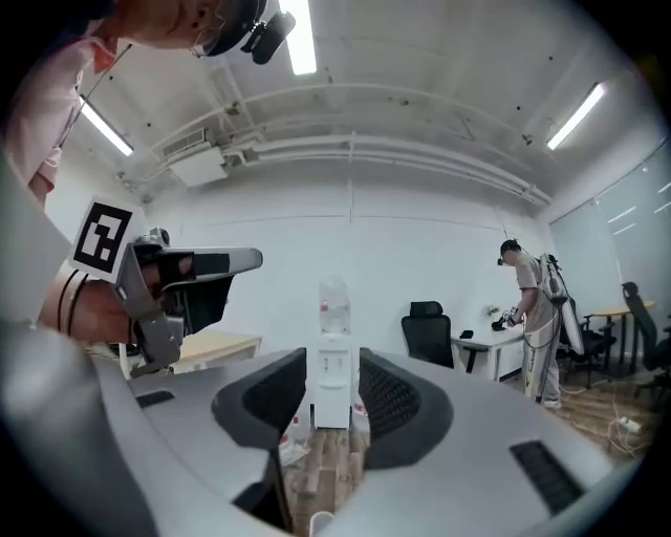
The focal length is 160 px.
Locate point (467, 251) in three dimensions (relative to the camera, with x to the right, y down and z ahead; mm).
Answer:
(1647, -266, 1638)

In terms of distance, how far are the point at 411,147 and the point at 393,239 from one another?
105.7 centimetres

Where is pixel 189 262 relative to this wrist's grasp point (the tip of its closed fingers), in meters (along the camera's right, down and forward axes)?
(-0.128, -0.062, 0.009)

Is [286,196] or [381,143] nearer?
[381,143]

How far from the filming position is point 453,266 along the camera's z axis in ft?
5.222

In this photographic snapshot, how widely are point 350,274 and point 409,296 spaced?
0.650 meters

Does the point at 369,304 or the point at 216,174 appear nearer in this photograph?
the point at 369,304

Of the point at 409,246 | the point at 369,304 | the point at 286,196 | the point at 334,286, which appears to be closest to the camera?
the point at 334,286

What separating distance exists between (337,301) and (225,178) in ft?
8.615

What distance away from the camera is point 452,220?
1748mm

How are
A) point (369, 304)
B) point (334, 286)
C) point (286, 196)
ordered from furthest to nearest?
point (286, 196), point (369, 304), point (334, 286)

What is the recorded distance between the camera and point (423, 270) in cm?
159.2

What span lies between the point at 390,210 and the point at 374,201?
0.219 m

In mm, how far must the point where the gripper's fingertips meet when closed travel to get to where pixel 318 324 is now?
1477

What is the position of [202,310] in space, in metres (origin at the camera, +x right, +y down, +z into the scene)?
(-0.158, 0.046, 0.154)

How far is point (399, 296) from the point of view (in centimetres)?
153.4

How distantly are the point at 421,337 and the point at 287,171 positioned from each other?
8.660 ft

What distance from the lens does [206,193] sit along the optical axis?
6.565 feet

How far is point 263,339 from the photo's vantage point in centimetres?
147.9

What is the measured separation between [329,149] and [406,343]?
7.304 ft

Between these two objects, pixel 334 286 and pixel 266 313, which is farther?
pixel 266 313

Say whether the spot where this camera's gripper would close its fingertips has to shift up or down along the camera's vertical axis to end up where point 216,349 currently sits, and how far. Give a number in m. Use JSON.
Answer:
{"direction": "down", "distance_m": 0.466}

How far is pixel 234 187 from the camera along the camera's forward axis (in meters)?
1.989

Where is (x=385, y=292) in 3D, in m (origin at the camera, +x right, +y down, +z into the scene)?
(0.504, 0.199, 1.549)

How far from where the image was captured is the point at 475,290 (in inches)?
59.61

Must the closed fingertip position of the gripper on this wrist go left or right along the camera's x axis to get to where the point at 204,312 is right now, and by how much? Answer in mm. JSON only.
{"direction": "left", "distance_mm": 151}

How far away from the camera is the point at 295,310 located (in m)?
1.539
